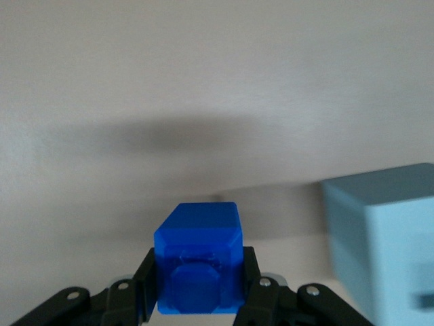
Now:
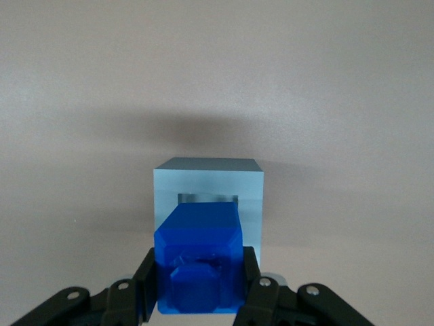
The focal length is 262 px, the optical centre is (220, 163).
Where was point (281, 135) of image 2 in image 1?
out of view
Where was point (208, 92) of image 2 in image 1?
[345, 94]
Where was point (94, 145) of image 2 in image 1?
[212, 184]
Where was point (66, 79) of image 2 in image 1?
[165, 111]
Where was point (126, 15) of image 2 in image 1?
[229, 19]
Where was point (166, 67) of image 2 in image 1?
[288, 73]
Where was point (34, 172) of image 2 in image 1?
[142, 230]
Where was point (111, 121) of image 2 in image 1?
[229, 151]
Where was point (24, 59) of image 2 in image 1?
[112, 96]
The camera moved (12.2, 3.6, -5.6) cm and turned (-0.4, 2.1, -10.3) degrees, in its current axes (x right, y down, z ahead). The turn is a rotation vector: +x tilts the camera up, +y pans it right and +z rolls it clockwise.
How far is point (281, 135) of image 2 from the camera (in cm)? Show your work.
Same point in image 1: out of view, so can't triangulate
Depth by eye ≈ 28.9 cm
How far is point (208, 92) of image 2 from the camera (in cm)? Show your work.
Same point in image 1: (345, 94)
Lens distortion: small
With the camera's turn undone = (345, 94) rotated by (0.4, -2.1, 10.3) degrees = (344, 116)
Parallax in x = 344 − 208 = 136 px
Pixels from centre = 344 − 220 = 124 px
Depth = (focal length × move right − pixels from centre × move ahead) ÷ parallax = (262 × 12.2 − 124 × (-5.6)) ÷ 136 = (3196.4 − (-694.4)) ÷ 136 = 3890.8 ÷ 136 = 28.6 cm
